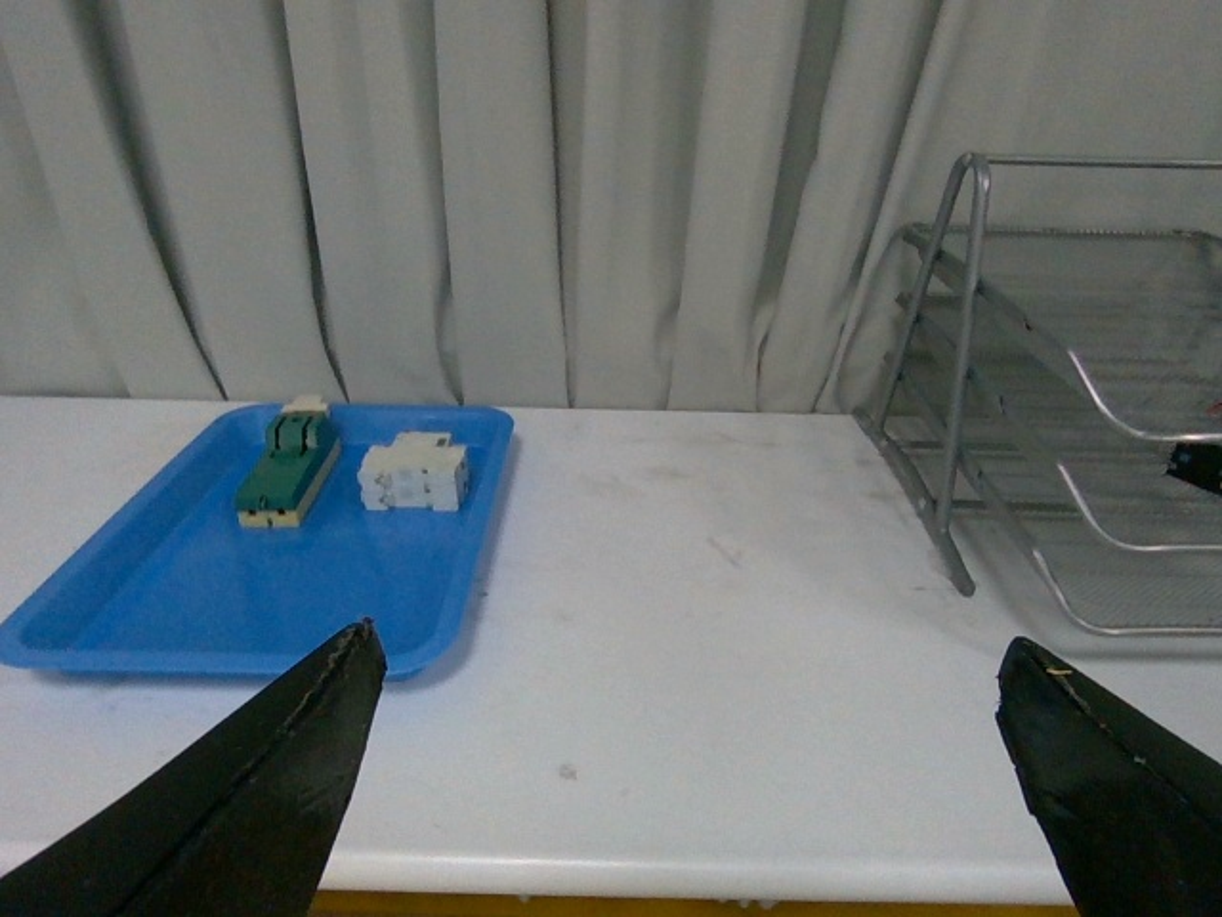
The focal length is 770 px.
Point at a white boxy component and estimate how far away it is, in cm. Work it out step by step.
Position in the image: (415, 472)
Edges: (359, 471), (466, 471)
Span in the image = 466 − 359 = 107 px
True span ≈ 8.2 cm
Depth = focal length × true span ÷ span in the image = 770 × 8.2 ÷ 107 = 59.0 cm
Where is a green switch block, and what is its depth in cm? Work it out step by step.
Position in the image: (289, 469)
Edges: (262, 455), (323, 482)
Span in the image = √((323 − 262)² + (482 − 455)²) = 67 px
True span ≈ 5.4 cm
Depth = focal length × true span ÷ span in the image = 770 × 5.4 ÷ 67 = 62.1 cm
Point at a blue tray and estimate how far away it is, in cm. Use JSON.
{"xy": [193, 595], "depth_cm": 50.9}
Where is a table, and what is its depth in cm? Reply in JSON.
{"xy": [726, 633], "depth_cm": 48.4}
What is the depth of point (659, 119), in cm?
60.1
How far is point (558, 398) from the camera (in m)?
0.747
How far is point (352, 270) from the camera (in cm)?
66.9
